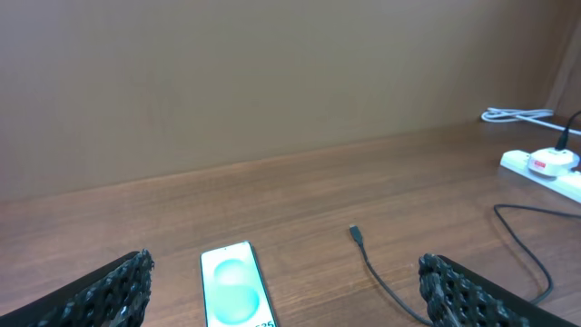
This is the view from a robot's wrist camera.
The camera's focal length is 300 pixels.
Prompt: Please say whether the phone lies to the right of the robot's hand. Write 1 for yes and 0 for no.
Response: 0

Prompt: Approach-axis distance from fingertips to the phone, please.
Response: approximately 155 millimetres

